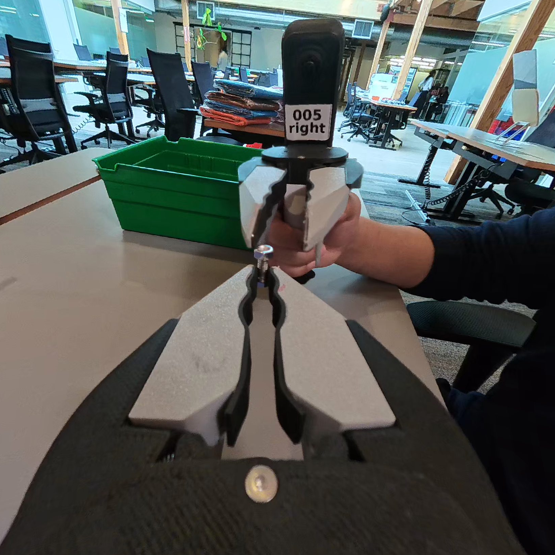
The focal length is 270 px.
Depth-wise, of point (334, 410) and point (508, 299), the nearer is point (334, 410).
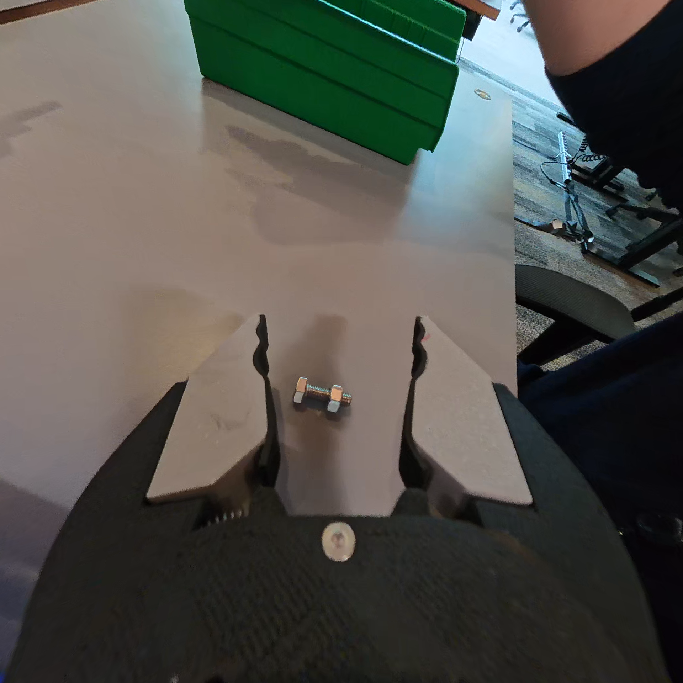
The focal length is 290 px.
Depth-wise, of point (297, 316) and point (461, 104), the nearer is point (297, 316).
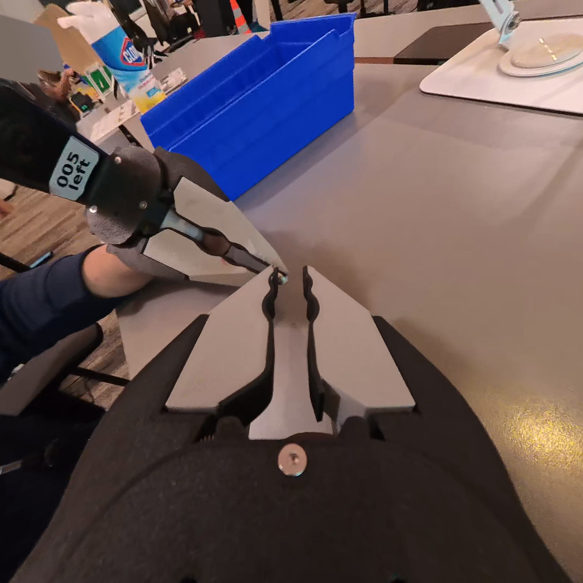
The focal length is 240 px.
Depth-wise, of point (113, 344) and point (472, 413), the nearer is point (472, 413).
